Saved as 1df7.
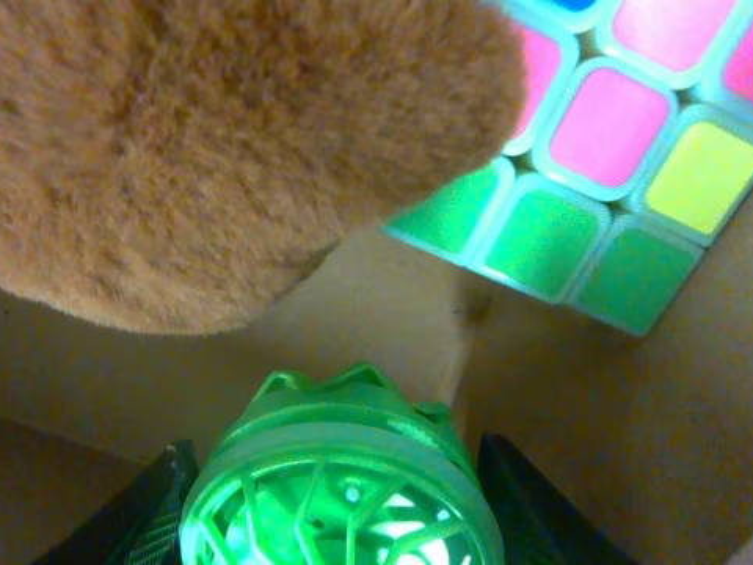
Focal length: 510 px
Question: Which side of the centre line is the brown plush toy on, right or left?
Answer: Left.

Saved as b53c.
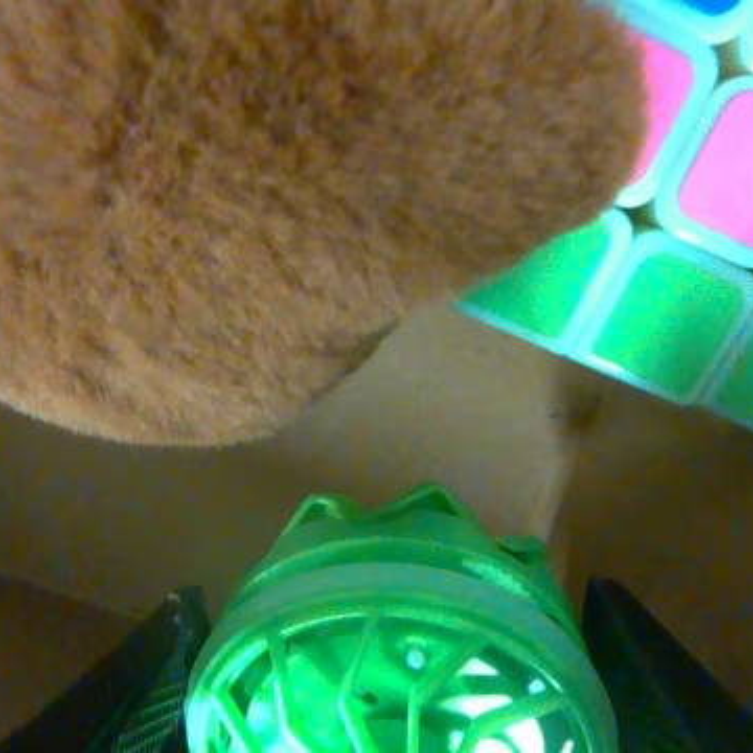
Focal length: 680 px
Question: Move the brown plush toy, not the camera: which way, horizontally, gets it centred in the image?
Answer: Right.

